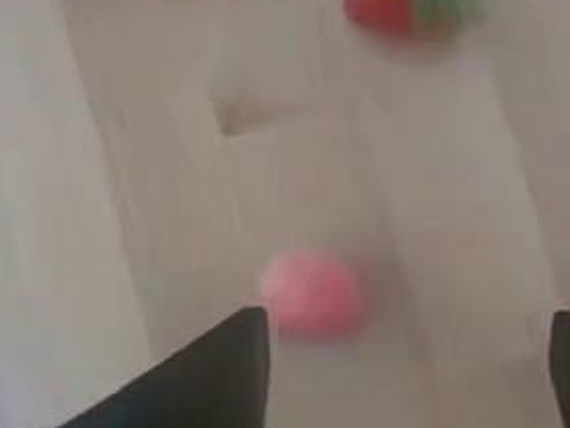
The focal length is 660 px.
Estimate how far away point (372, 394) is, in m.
0.219
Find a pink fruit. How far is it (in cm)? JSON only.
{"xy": [313, 293], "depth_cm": 19.5}
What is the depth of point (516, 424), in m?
0.210
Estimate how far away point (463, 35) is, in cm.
21.6
